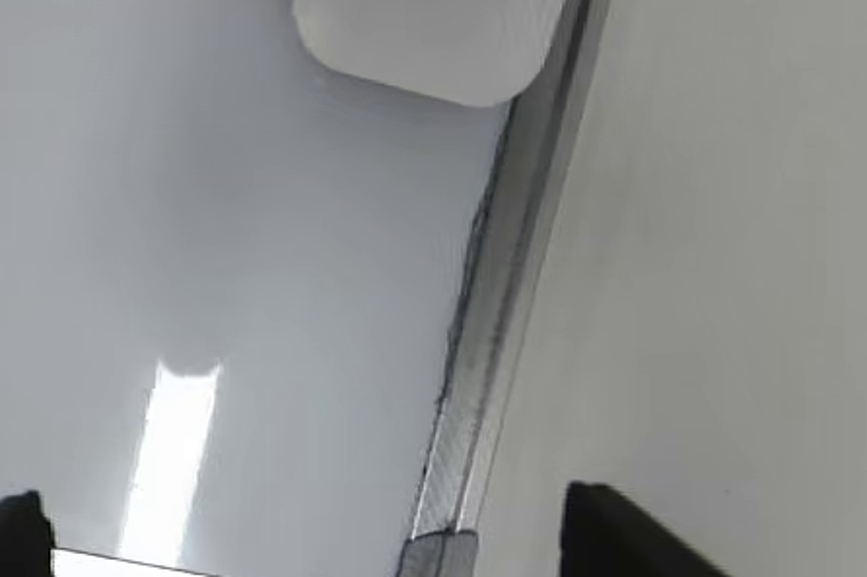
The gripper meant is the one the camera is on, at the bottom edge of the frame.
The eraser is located 162 mm from the end effector's fingertips.
